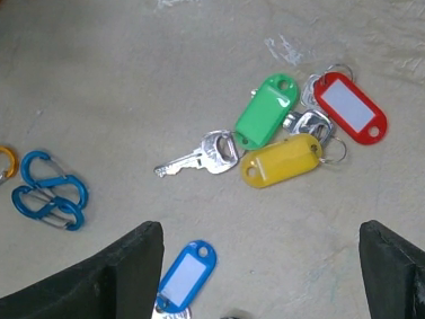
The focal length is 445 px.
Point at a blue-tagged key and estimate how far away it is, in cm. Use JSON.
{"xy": [185, 276], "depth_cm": 26.6}
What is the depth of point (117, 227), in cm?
27.7
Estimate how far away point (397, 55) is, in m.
0.250
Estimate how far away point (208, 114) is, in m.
0.268
